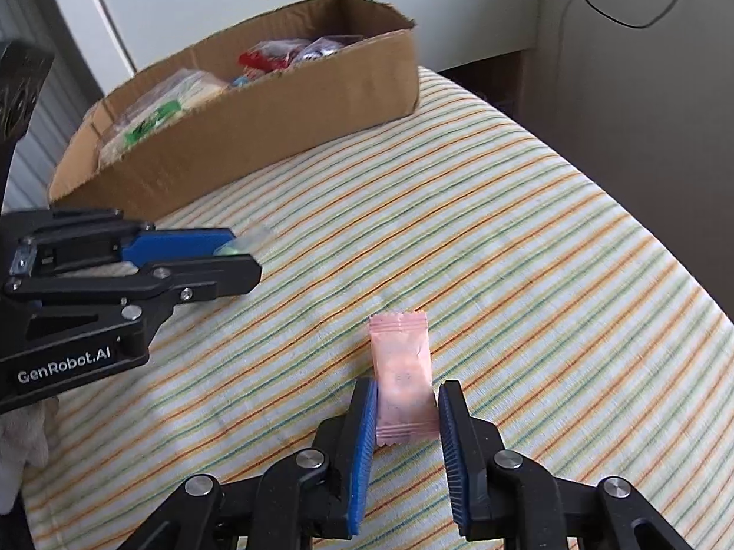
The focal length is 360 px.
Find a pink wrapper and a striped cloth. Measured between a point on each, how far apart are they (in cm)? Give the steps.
Pink wrapper: at (406, 419), depth ≈ 11.6 cm
Striped cloth: at (576, 334), depth ≈ 13.4 cm
Difference in the image plane ≈ 7.3 cm
Depth difference = 13.4 - 11.6 = 1.8 cm
Straight-line distance = √(difference in the image plane² + depth difference²) = √(7.3² + 1.8²) = 7.5 cm
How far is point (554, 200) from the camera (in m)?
0.17
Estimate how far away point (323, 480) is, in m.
0.07
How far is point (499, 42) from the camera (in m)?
0.48
